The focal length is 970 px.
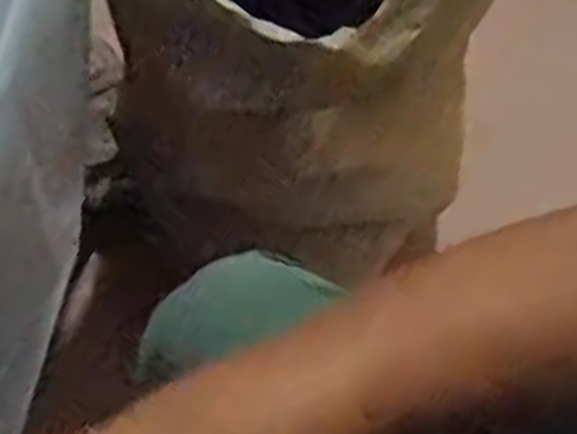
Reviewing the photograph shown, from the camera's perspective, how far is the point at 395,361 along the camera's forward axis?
0.302m

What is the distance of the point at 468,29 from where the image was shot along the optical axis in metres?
0.667

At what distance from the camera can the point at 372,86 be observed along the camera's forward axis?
504 mm

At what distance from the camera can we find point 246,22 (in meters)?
0.493

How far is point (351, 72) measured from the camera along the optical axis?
1.617 feet

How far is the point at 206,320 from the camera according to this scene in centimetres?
47.1

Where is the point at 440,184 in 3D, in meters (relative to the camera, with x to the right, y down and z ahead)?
(0.132, -0.028, 0.853)

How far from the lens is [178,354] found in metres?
0.469

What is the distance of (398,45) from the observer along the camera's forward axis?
48.7 centimetres

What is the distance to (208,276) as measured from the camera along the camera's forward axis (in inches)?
19.07

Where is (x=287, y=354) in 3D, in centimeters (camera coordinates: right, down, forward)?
(0.0, 4.4, 30.7)
